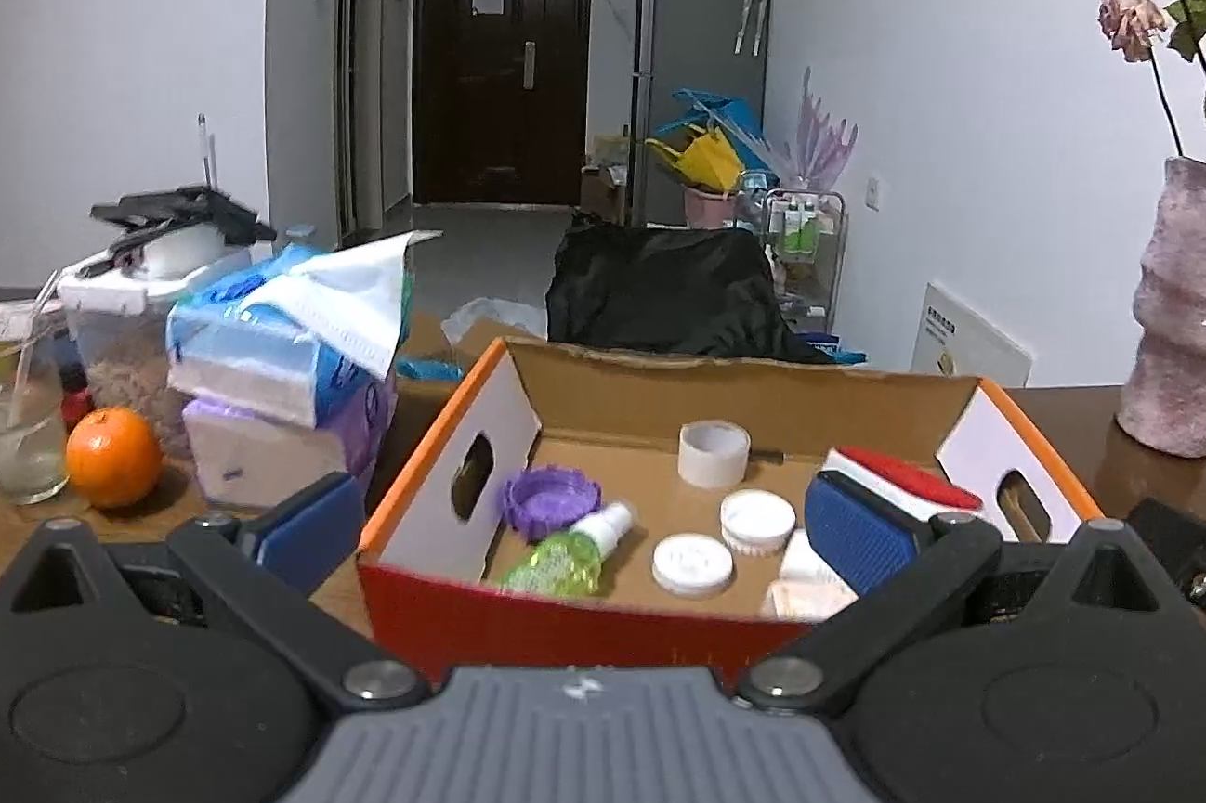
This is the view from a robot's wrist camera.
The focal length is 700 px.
1. Is the tape roll under 3 in wide? Return JSON.
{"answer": true}
2. In image coordinates, must the straw move up or down to reach the open orange cardboard box at x=418, y=491? Return JSON.
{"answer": "down"}
3. Measured from the camera's view, what's the offset of the open orange cardboard box at x=418, y=491 from the purple lid at x=548, y=500 in left/right, up/down and forward/back? Measure in inches. Use signs: + is right and up and forward. Return JSON.
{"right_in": -2.1, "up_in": 1.0, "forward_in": -3.2}
4. what's the camera-frame offset from the purple lid at x=548, y=500 to the tape roll at x=713, y=451 (left/right, up/down, forward/back)? Measure in inches. Positive means right and up and forward. Return JSON.
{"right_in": 4.0, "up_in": 0.5, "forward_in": 2.7}
